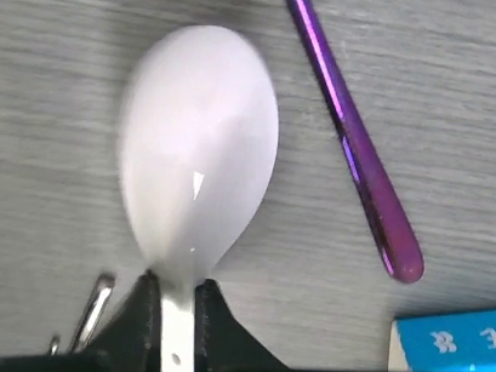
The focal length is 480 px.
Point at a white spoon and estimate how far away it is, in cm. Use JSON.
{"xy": [199, 119], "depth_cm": 10.8}
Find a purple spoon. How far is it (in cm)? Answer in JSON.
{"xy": [397, 241], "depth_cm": 14.1}
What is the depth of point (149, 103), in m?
0.112
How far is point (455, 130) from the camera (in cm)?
12.0
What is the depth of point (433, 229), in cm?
14.1
